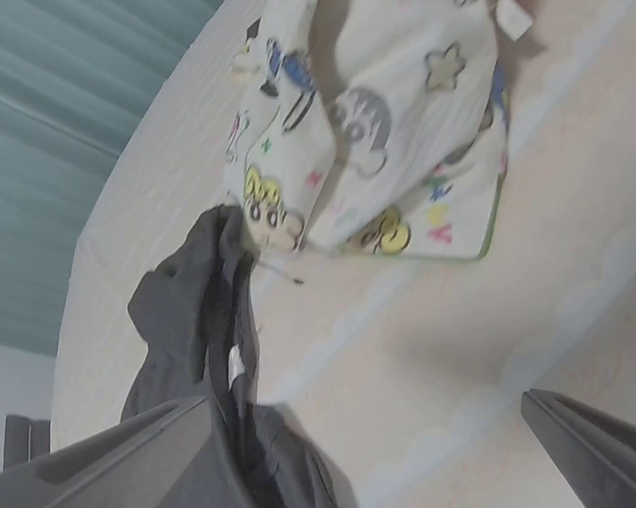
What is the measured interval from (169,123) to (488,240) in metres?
0.728

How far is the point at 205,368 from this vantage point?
248 mm

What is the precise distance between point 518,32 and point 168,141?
639mm

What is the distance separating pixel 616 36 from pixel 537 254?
125 millimetres

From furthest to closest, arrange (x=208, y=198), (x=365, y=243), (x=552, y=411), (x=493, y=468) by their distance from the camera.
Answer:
(x=208, y=198), (x=365, y=243), (x=493, y=468), (x=552, y=411)

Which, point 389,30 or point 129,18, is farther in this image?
point 129,18

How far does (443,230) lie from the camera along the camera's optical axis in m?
0.149

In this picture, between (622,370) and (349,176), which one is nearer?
(622,370)

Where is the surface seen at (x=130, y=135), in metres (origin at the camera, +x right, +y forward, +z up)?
(-0.873, 1.432, 0.530)

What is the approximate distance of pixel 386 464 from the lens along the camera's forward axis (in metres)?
0.144

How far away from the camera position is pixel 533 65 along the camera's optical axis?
0.146 metres

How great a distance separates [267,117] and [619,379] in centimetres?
23.1

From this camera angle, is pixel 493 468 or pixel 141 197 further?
pixel 141 197

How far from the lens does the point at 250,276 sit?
265 millimetres

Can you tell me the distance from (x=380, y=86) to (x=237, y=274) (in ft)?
0.606

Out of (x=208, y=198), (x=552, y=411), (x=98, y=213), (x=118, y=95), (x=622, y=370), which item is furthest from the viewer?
(x=118, y=95)

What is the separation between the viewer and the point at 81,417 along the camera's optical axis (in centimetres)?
53.3

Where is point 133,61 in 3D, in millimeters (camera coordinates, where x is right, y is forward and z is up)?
(-794, 1228, 785)

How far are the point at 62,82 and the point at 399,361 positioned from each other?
168.3cm

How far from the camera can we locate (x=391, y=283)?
0.571 ft

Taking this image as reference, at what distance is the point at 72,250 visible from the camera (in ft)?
5.557

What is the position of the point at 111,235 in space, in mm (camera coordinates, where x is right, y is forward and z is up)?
(-480, 738, 37)

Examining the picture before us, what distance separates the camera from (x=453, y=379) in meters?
0.135
